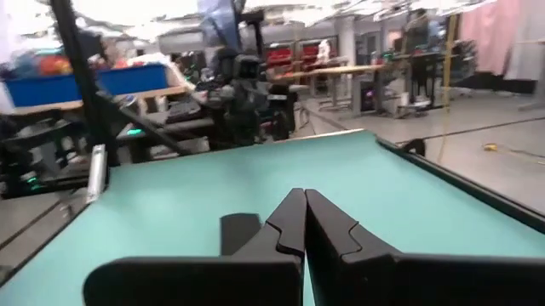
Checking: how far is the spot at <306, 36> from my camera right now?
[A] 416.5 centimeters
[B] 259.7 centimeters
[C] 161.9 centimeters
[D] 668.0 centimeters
A
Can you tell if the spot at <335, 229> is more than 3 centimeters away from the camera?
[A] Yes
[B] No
A
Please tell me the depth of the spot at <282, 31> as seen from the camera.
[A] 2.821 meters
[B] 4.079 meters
B
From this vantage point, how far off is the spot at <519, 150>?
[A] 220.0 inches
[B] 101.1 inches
B
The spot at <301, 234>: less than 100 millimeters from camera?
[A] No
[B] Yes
B
